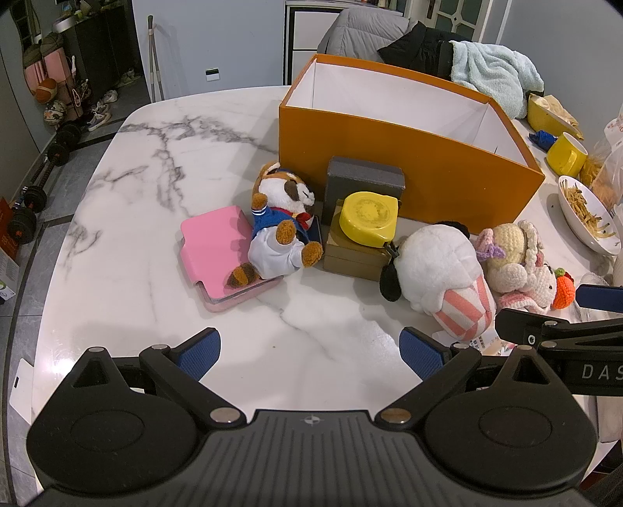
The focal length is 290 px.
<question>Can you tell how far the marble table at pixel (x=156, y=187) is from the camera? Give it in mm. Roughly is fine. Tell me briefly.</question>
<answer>It's about 341 millimetres away.</answer>
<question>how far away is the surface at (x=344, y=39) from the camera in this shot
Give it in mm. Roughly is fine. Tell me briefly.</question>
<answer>Roughly 766 millimetres.</answer>
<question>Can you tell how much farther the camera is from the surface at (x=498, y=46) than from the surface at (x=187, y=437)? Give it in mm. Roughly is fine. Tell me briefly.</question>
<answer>About 486 millimetres.</answer>
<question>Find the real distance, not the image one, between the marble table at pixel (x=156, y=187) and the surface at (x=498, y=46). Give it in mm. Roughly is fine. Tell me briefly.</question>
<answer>Looks like 936 millimetres.</answer>
